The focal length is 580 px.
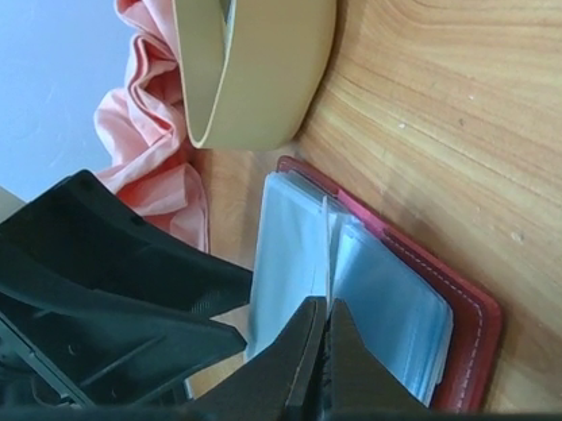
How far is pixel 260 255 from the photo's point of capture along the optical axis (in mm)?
268

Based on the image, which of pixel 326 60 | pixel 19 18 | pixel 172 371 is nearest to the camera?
pixel 326 60

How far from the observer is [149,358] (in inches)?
10.64

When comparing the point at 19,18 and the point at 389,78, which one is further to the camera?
the point at 19,18

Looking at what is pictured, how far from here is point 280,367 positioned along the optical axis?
0.310 ft

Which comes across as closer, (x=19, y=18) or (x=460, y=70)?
(x=460, y=70)

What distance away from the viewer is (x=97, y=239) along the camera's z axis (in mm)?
311

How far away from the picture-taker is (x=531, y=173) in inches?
5.01

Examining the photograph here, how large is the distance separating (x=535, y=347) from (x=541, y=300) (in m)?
0.011

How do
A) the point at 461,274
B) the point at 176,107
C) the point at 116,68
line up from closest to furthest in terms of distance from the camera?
the point at 461,274 → the point at 176,107 → the point at 116,68

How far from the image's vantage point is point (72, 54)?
27.37 inches

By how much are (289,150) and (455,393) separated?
0.165 meters

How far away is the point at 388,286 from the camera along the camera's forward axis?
6.81 inches

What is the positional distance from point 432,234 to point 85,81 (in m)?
0.629

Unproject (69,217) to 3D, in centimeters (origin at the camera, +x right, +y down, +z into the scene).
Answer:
(-10.6, 0.4, 31.0)

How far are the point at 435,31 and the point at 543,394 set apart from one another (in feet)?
0.343

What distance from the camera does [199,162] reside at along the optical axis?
18.86 inches

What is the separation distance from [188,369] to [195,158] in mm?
248

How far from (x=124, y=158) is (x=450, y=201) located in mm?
398

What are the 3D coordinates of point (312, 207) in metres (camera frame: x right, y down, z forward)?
(0.013, -0.001, 0.223)

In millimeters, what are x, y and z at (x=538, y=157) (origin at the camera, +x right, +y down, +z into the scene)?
(58, -12, 126)

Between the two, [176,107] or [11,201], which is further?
[176,107]

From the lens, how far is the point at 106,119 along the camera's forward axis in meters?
0.561
